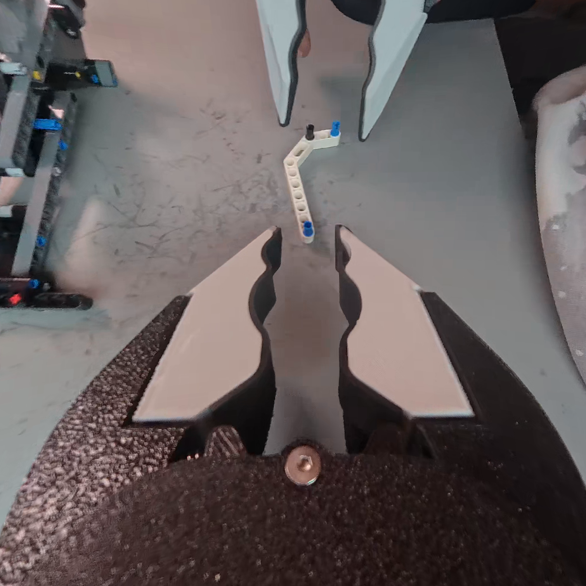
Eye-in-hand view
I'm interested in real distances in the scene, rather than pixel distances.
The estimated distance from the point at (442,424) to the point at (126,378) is 68 mm.
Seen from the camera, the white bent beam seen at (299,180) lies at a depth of 180 mm.
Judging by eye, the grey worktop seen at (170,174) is 192 mm from the camera.
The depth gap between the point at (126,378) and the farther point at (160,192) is 113 mm.
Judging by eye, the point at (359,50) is 217 mm from the camera.
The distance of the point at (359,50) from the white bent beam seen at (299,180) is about 131 mm.
